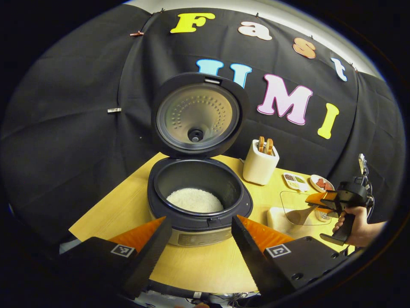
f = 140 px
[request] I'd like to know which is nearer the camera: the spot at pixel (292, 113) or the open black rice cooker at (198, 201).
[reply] The open black rice cooker at (198, 201).
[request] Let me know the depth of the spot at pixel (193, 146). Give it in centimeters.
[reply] 37.8 centimeters.
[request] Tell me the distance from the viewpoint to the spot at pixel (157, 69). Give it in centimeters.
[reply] 67.4 centimeters.
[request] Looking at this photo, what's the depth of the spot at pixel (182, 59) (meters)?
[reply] 0.661 meters.
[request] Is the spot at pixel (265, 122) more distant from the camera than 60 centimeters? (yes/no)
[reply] Yes.
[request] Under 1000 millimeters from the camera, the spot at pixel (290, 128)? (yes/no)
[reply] Yes.
